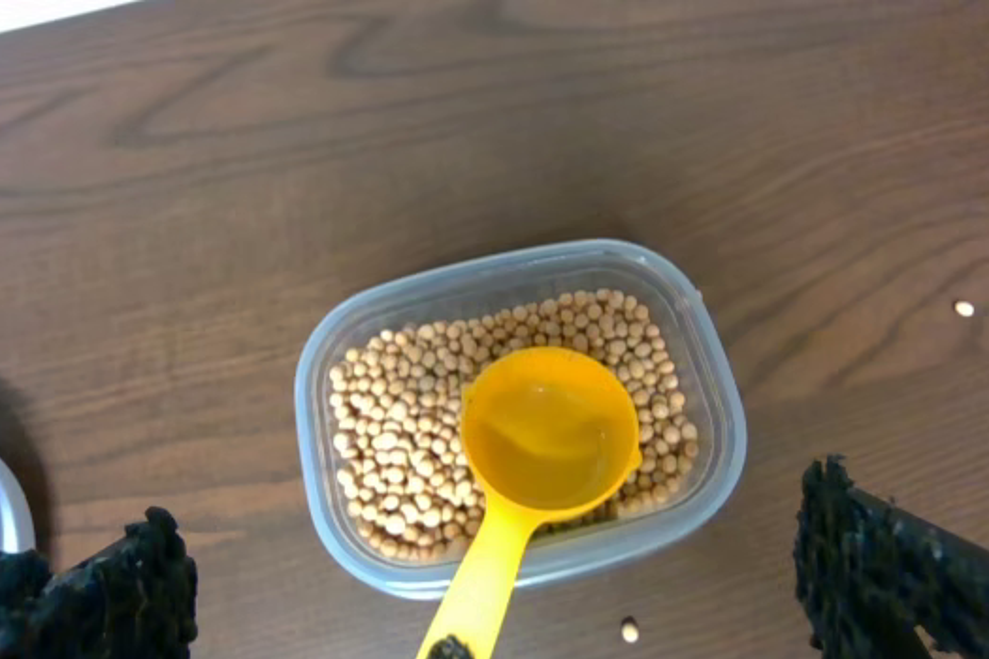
Relative to the gripper, the yellow scoop at pixel (549, 426) is on the right.
From where the picture was taken, the bowl at pixel (483, 285) is about two hundred forty-seven millimetres away.
The horizontal offset in the image from the tool tip to the bowl at pixel (483, 285) is four millimetres right.
